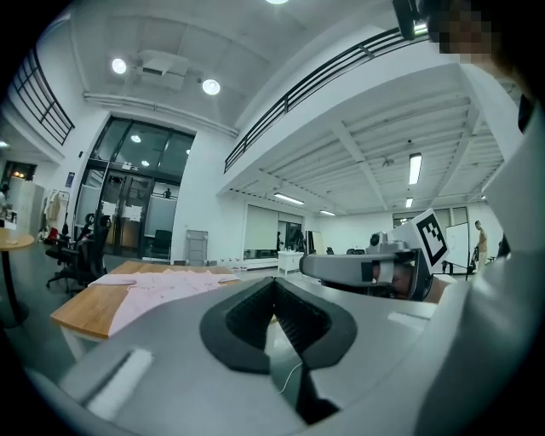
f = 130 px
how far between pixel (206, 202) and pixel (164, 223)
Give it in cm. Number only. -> 151.2
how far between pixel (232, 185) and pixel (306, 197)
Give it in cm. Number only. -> 235.8
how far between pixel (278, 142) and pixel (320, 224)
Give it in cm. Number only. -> 608.4
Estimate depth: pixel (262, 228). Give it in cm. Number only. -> 533.6
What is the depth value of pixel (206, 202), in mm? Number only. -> 3923
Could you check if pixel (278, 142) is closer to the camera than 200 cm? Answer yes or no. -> yes
